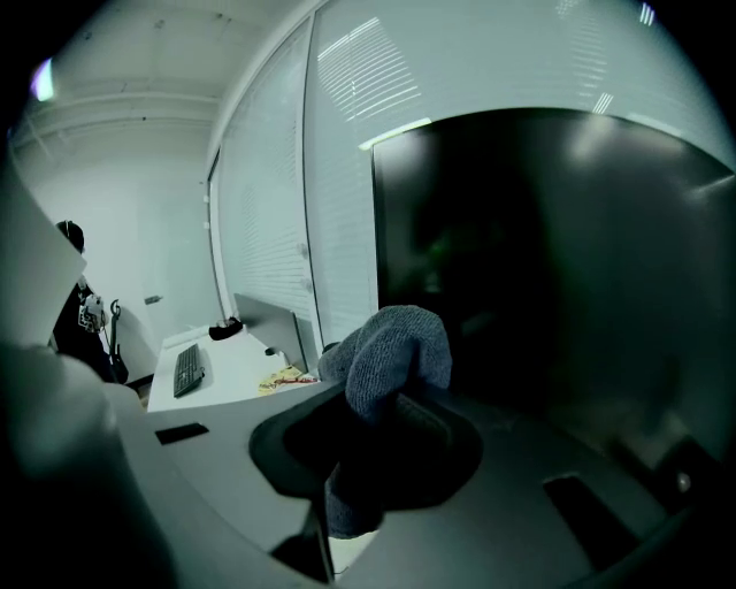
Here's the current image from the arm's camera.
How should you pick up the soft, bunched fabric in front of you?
Pinch a fold and lift gently.

From where the camera stands, is the cloth at (x=391, y=350) or the surface at (x=242, y=369) closer?
The cloth at (x=391, y=350)

Guess how far the surface at (x=273, y=389) is from the lens. A rough figure will do.
50cm

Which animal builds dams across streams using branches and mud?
The beaver.

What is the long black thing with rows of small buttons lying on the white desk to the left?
It is a computer keyboard.

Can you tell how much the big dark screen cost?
No, I can't tell its price from a photo.

Would the surface at (x=260, y=229) be more than 40cm from the camera in this shot? (Y/N)
Y

